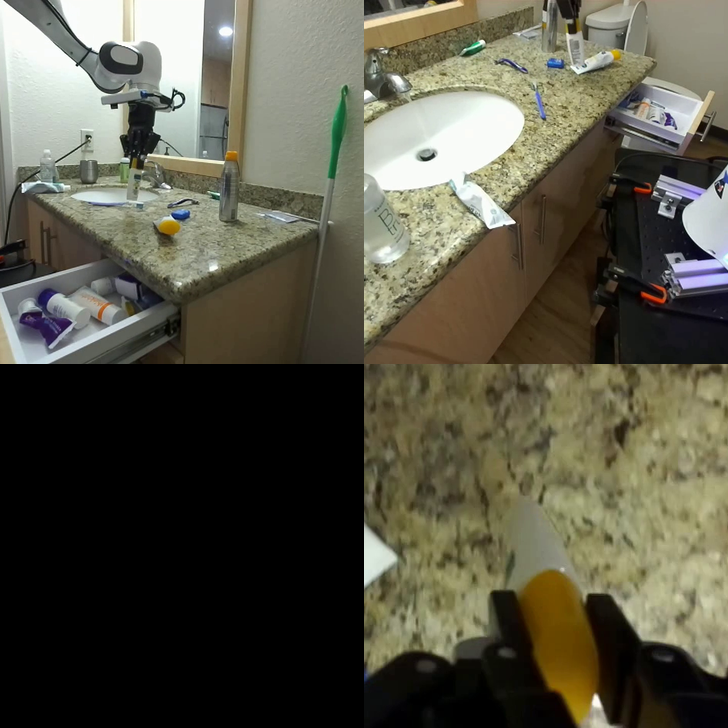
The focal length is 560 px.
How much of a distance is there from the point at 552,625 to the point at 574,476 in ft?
0.547

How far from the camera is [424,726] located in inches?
4.42

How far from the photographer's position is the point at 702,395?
1.026 feet

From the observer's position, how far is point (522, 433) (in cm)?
30.7

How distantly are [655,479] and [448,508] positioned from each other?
0.111m

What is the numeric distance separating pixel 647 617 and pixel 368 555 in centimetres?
15.6

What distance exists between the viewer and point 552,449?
309 millimetres

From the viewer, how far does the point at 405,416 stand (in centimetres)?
30.1

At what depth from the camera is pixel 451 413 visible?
303mm

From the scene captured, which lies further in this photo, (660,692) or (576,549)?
(576,549)

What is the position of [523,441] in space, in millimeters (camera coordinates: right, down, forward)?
(-12, -56, 307)

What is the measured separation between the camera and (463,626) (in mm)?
311

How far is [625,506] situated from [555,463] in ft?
0.145

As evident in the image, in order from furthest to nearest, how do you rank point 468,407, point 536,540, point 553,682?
1. point 468,407
2. point 536,540
3. point 553,682

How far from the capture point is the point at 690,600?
1.051 ft

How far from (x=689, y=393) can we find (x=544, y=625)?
200mm

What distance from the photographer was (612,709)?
0.153 metres

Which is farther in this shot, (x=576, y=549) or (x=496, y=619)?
(x=576, y=549)

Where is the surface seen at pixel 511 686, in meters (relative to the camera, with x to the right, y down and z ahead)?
(-0.007, 0.028, 0.110)

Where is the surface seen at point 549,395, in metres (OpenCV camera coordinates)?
(0.001, -0.079, 0.307)

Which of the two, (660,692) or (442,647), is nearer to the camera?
(660,692)

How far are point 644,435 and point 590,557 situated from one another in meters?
0.070

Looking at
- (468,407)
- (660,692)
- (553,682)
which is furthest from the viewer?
(468,407)
